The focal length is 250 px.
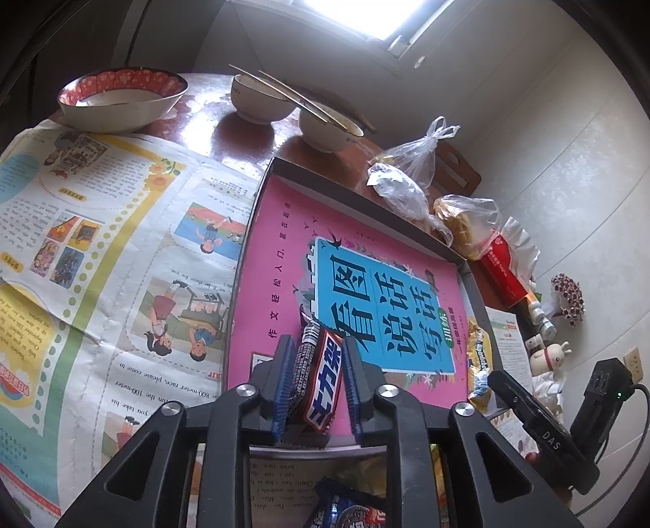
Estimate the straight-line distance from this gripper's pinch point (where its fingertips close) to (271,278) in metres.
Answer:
0.063

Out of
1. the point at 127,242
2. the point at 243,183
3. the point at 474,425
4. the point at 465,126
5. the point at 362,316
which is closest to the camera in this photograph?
the point at 474,425

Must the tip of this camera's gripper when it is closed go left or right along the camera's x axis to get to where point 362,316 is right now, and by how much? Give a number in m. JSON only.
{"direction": "right", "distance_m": 0.035}

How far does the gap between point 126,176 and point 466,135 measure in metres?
1.534

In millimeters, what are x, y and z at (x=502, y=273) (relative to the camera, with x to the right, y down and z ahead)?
(415, -12, 462)

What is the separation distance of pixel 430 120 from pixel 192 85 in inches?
46.73

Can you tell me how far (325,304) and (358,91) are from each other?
119.8cm

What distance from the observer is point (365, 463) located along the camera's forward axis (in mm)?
113

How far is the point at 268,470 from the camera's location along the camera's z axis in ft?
0.355

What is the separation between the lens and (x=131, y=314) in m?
0.114

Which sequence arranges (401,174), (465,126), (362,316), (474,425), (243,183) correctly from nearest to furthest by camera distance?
(474,425), (362,316), (243,183), (401,174), (465,126)

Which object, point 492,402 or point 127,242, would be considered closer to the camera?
point 127,242

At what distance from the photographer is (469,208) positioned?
43.4cm

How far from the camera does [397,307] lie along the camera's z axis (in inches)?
8.93

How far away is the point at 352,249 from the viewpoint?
240 millimetres

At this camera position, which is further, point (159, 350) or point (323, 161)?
point (323, 161)

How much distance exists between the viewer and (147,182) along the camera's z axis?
164mm

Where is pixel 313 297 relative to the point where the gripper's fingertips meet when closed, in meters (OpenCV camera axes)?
(-0.004, -0.020, 0.053)

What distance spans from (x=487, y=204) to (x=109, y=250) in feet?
1.955

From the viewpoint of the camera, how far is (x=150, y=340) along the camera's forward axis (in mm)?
114

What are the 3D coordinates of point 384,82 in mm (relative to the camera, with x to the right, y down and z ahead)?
(308, -934, 900)

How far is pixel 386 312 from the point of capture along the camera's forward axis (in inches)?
8.49

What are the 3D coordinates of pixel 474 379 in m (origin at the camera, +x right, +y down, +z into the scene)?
(0.162, 0.106, 0.211)

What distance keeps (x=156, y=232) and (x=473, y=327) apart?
0.326 m

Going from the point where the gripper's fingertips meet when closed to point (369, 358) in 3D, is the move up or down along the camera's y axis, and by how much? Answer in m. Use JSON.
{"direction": "down", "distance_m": 0.025}

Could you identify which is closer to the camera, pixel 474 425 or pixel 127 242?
pixel 474 425
